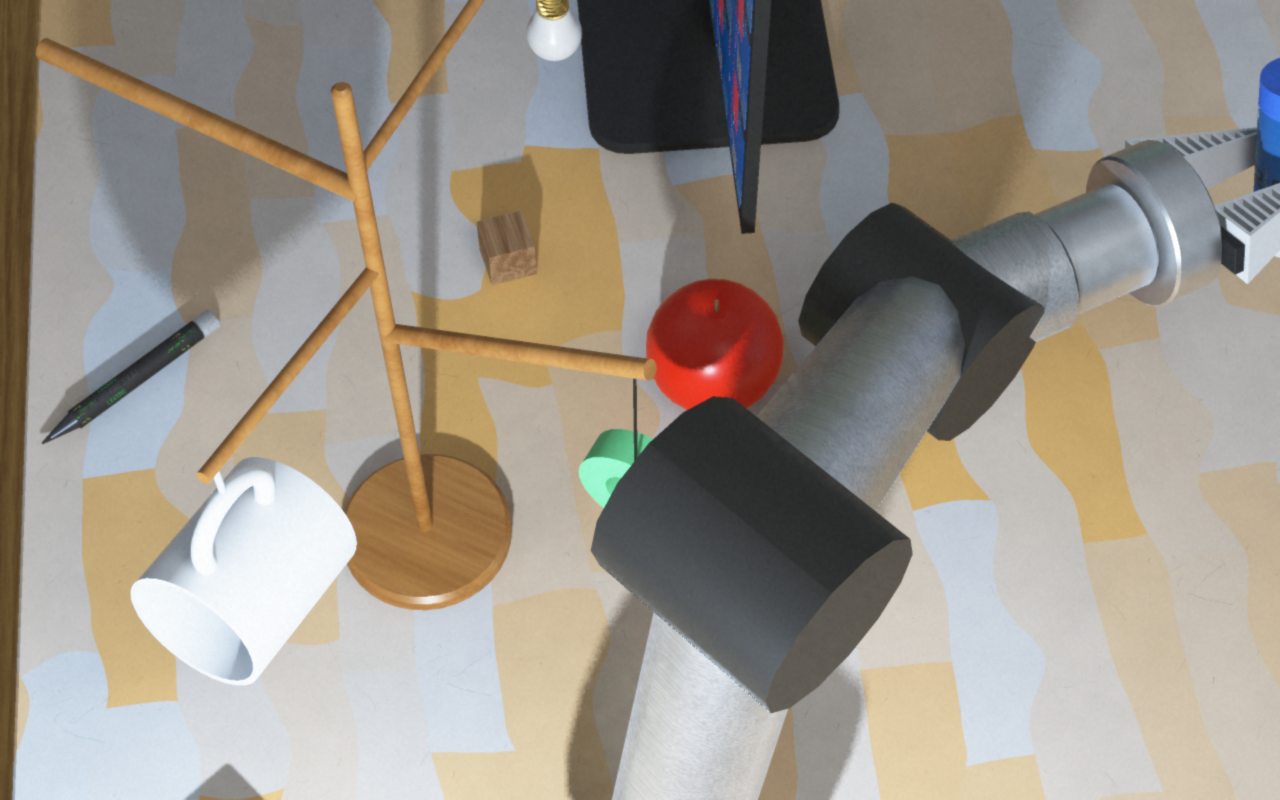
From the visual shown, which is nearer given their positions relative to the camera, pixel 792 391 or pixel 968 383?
pixel 792 391

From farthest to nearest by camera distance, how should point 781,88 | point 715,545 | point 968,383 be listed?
point 781,88
point 968,383
point 715,545

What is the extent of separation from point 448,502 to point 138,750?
0.23m

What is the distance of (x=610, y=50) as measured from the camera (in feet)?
4.65

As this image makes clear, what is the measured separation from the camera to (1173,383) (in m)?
1.28

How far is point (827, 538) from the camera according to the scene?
2.376 feet

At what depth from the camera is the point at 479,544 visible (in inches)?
47.52

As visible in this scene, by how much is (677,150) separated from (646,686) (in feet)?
2.05

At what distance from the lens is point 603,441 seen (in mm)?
1049

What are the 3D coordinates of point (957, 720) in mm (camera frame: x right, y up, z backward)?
(179, -181, -1162)

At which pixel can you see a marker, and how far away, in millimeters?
(136, 374), 1273 millimeters

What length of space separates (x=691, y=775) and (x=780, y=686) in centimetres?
11.2

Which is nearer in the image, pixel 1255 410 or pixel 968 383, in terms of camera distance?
pixel 968 383

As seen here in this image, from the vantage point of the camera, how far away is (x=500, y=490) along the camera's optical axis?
4.033 feet

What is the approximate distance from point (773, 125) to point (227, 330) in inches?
15.15

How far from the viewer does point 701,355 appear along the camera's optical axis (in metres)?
1.21

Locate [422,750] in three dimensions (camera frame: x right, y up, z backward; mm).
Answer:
(-122, -196, -1154)

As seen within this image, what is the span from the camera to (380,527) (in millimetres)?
1213
